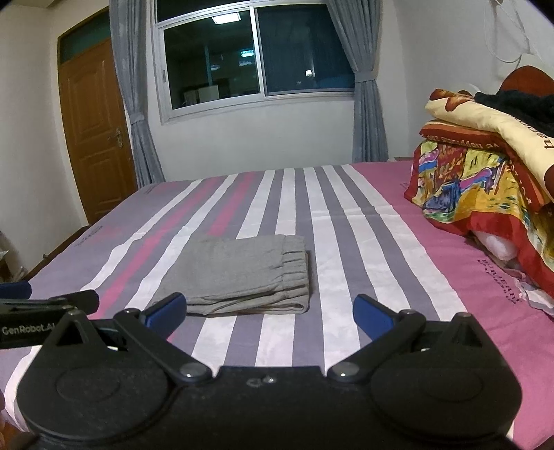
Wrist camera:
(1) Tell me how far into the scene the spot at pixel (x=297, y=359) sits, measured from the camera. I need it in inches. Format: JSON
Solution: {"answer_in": 13.4}
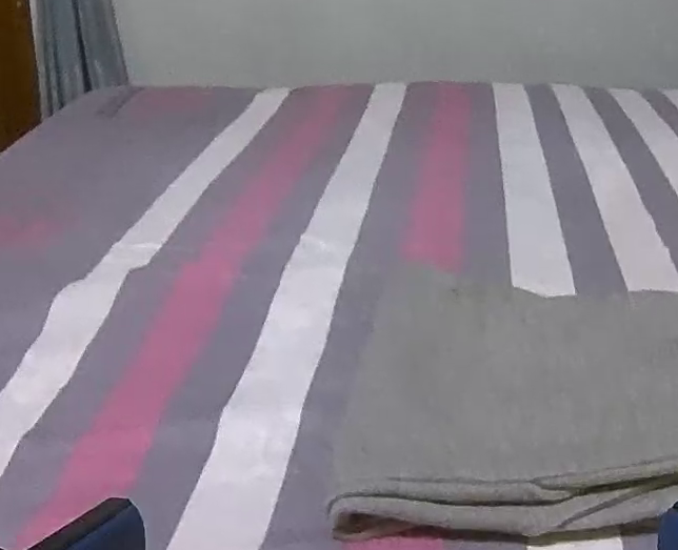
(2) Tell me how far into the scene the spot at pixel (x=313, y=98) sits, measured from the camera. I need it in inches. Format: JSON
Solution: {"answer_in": 52.2}
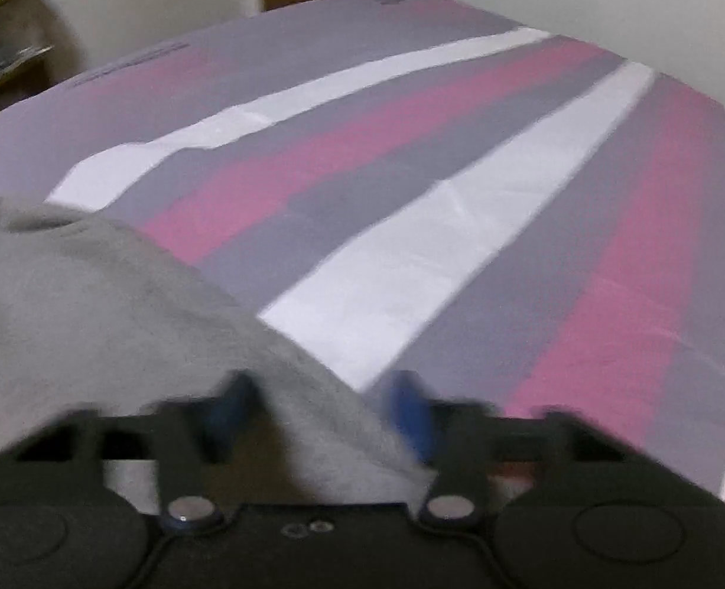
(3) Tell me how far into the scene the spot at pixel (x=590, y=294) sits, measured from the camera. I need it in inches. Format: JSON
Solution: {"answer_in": 8.2}
